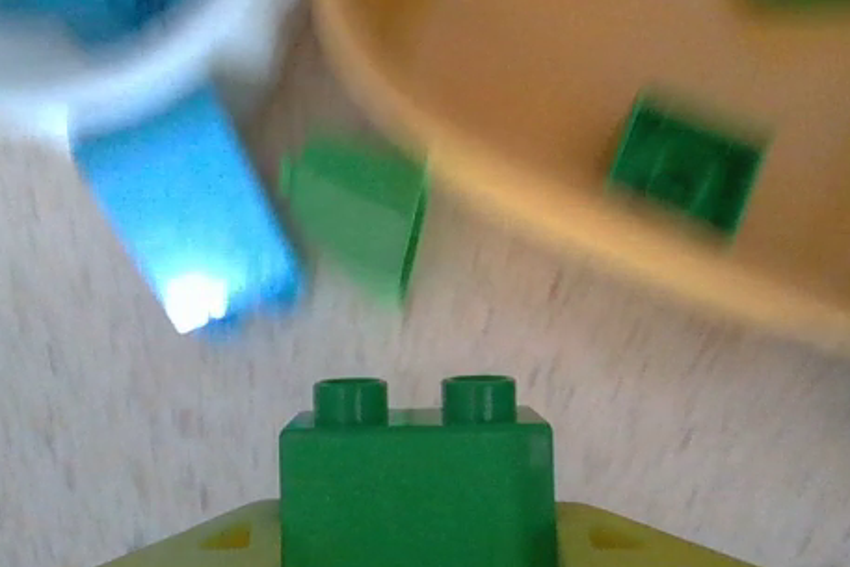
Camera depth of the orange-yellow tray seen at (558, 60) relative to the green brick seen at (411, 534): farther.
Since the orange-yellow tray seen at (558, 60) won't move, the green brick seen at (411, 534) must go to the right in the image to meet it.
In this shot, the vertical image direction of the orange-yellow tray seen at (558, 60) with respect to the green brick seen at (411, 534) is up.
